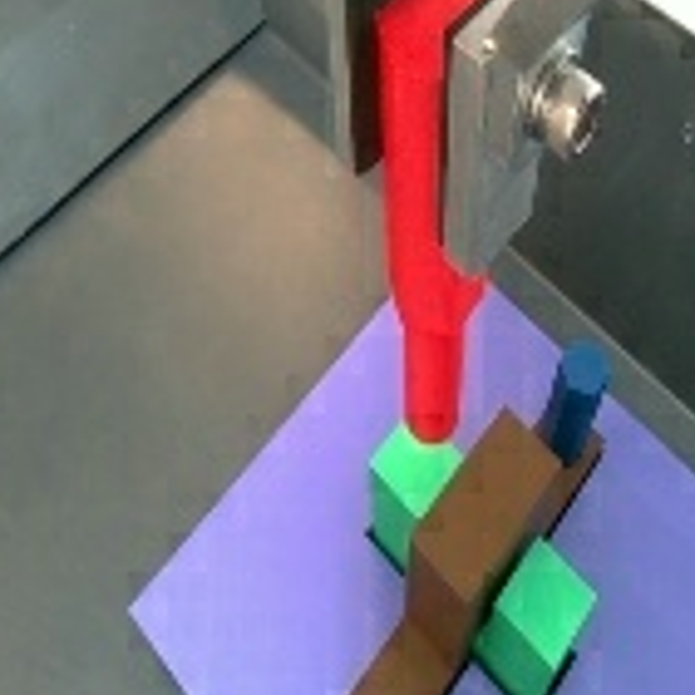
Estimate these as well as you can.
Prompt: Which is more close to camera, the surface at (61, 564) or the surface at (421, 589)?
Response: The surface at (421, 589).

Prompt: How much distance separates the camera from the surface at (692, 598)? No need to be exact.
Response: 36 cm.

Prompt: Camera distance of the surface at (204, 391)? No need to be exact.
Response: 48 cm.

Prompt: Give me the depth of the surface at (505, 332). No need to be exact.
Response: 43 cm.

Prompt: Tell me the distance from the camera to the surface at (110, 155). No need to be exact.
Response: 56 cm.

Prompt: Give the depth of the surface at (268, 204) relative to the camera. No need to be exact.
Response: 54 cm.

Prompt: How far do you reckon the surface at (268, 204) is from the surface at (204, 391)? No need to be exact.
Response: 12 cm.

